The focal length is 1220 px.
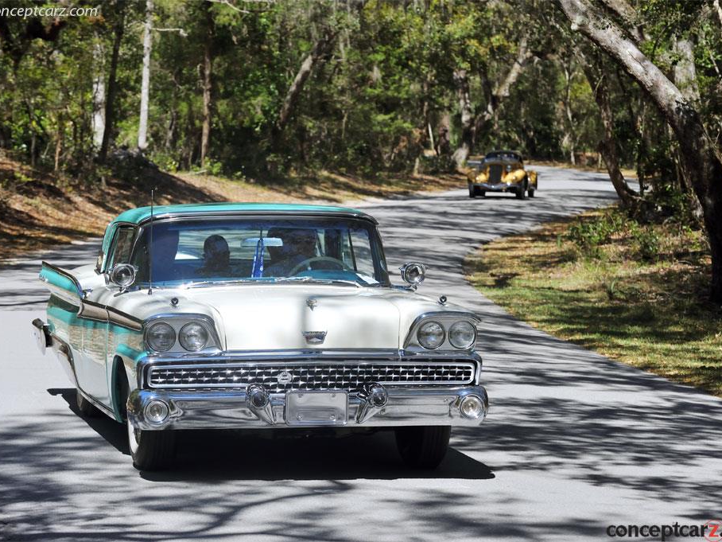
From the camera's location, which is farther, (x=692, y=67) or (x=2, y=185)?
(x=2, y=185)

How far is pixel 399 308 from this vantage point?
23.3ft

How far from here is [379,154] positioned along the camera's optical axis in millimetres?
58338

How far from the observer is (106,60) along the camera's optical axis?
34.4 meters

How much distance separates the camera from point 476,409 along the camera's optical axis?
7060 mm

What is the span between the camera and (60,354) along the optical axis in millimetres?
9163

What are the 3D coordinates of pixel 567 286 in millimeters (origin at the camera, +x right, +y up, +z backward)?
(3709, -286, -21934)

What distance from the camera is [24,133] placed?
32025 mm

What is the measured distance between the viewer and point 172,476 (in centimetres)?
718

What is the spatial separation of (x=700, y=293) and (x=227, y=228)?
43.3ft

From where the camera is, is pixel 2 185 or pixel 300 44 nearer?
pixel 2 185

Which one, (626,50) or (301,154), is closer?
(626,50)

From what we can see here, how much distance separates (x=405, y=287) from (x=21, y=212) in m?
21.1

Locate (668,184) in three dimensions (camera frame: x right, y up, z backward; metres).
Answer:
(7.03, 1.98, -27.90)

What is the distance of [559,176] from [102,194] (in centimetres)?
4436

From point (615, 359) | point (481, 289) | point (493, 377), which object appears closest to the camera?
point (493, 377)

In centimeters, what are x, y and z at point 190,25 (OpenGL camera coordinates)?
(-601, 865, -4309)

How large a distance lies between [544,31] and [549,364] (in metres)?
16.9

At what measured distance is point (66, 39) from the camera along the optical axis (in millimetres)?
32108

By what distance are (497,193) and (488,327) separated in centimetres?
3913

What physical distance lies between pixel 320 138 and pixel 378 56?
20.8 feet

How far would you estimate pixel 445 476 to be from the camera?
7.48 metres

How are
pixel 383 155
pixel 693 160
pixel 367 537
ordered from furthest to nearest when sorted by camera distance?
1. pixel 383 155
2. pixel 693 160
3. pixel 367 537
